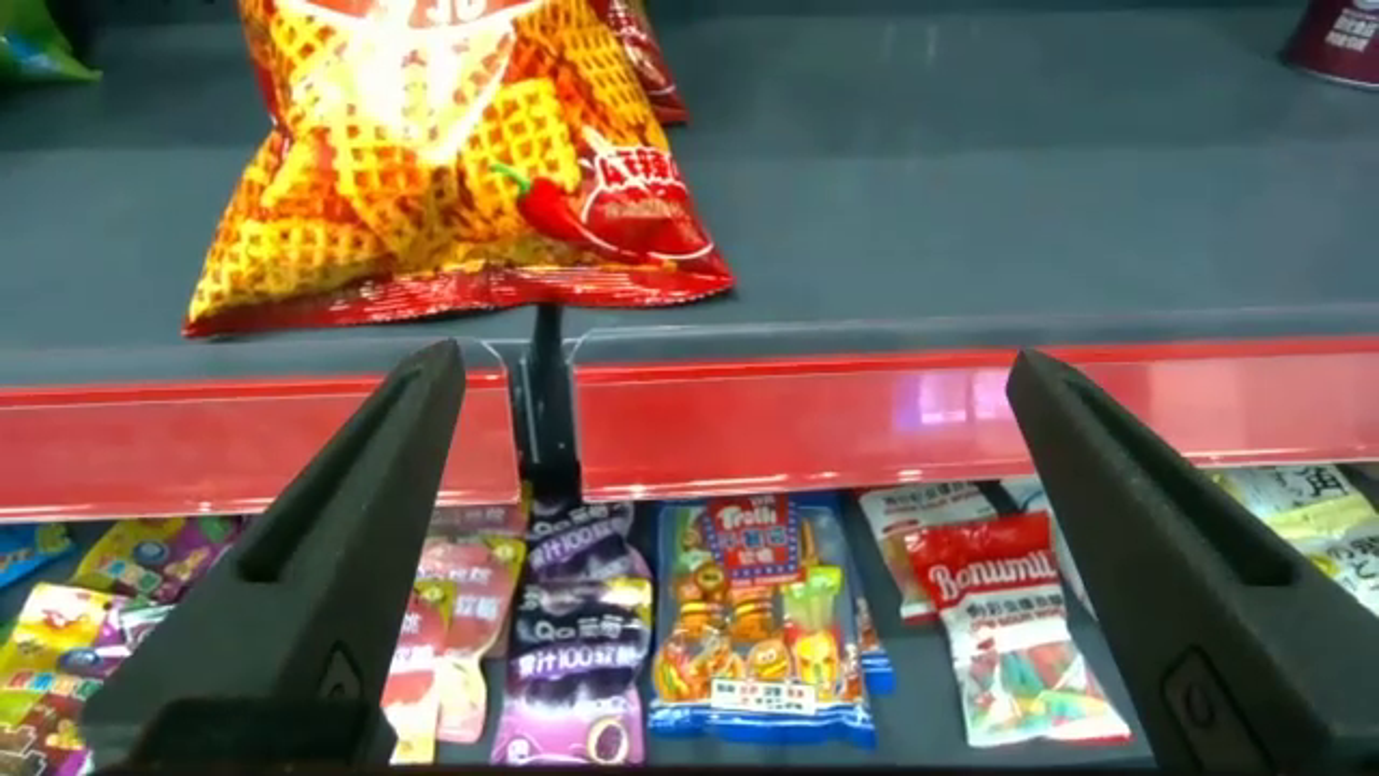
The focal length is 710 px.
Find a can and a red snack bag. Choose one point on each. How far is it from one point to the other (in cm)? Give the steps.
Can: pixel (1332, 50), depth ≈ 30.4 cm
Red snack bag: pixel (983, 561), depth ≈ 51.0 cm
Gap across the image ≈ 27.3 cm
Depth gap = 51.0 − 30.4 = 20.6 cm
Total distance = √(gap across the image² + depth gap²) = √(27.3² + 20.6²) = 34.2 cm
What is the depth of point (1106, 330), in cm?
18.9
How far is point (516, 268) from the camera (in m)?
0.189
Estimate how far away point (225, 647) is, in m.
0.068
